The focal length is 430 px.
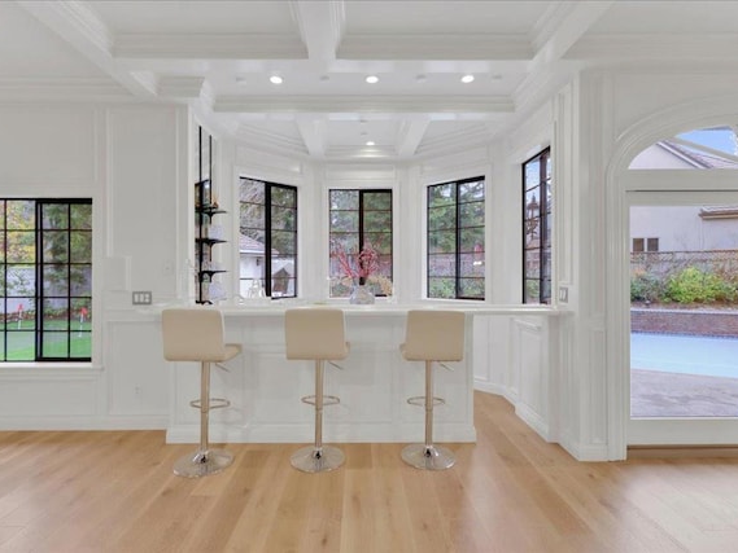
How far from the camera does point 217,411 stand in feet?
11.5

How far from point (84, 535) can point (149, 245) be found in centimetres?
229

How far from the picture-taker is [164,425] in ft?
12.4

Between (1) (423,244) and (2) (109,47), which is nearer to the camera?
(2) (109,47)

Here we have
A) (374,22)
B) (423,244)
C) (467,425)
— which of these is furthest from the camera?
(423,244)

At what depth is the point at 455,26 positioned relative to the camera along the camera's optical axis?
298 cm

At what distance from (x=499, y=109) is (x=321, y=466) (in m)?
3.54

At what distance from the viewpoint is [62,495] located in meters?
2.67

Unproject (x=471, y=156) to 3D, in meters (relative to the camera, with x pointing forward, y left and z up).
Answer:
(5.22, -1.24, 1.46)

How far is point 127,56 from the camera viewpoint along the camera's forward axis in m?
3.05

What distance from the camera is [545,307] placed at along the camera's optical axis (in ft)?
11.5

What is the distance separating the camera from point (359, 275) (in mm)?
4116

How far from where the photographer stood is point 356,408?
11.5 ft

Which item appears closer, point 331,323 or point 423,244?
point 331,323

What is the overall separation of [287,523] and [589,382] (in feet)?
7.85

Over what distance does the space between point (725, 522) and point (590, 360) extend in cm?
117

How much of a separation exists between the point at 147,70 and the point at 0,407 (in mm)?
3214

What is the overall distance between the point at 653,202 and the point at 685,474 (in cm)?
198

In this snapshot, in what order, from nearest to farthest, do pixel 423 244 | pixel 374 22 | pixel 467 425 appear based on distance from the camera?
1. pixel 374 22
2. pixel 467 425
3. pixel 423 244

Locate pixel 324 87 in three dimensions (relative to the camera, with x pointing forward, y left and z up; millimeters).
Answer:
(3839, 397, 1699)

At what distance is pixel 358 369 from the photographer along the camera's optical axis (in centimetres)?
351

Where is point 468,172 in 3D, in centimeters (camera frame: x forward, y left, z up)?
(526, -122, 127)

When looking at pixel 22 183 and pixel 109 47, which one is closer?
pixel 109 47
